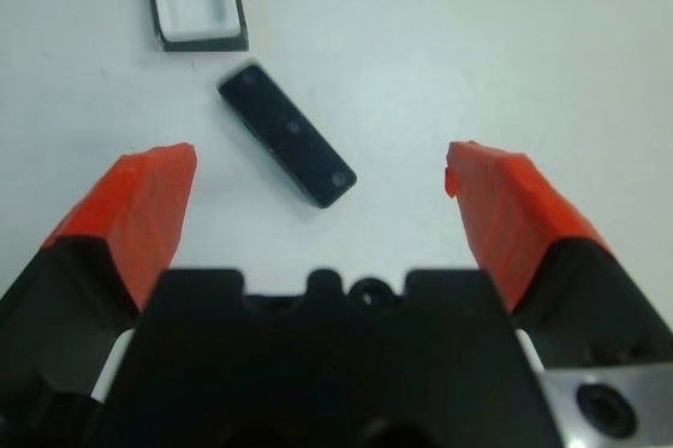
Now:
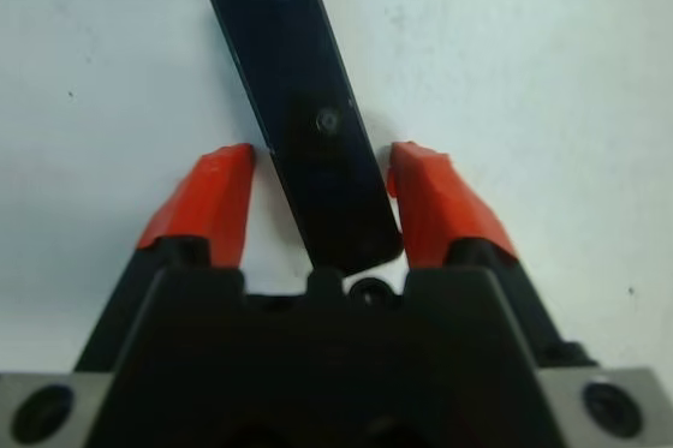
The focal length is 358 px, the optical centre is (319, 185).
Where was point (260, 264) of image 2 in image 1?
[256, 236]
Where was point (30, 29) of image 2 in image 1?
[112, 119]
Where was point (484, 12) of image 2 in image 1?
[354, 84]
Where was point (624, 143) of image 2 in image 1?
[443, 136]
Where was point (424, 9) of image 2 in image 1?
[324, 86]
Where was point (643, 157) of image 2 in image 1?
[456, 142]
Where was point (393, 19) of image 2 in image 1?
[309, 92]
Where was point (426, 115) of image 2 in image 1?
[336, 136]
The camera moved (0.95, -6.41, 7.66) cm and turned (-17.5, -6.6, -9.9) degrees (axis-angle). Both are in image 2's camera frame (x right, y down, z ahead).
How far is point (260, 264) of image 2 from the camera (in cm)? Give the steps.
In image 1: (256, 236)
Lens distortion: small
Corrected for the turn = (256, 236) rotated by (17.5, 6.6, 9.9) degrees = (299, 118)
Parallax in y = 118 − 264 = -146 px
Pixels from centre = 118 − 185 = -67 px
Depth = (focal length × move down − pixels from centre × move ahead) / parallax = (358 × (-6.41) − (-67) × 7.66) / (-146) = (-2294.78 − (-513.22)) / (-146) = -1781.56 / (-146) = 12.2 cm
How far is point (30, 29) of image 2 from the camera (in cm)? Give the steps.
In image 1: (112, 119)
Lens distortion: small
Corrected for the turn = (112, 119) rotated by (17.5, 6.6, 9.9) degrees = (167, -32)
Parallax in x = 167 − 30 = 137 px
Pixels from centre = 167 − 319 = -152 px
Depth = (focal length × move right − pixels from centre × move ahead) / parallax = (358 × 0.95 − (-152) × 7.66) / 137 = (340.1 − (-1164.32)) / 137 = 1504.42 / 137 = 11.0 cm
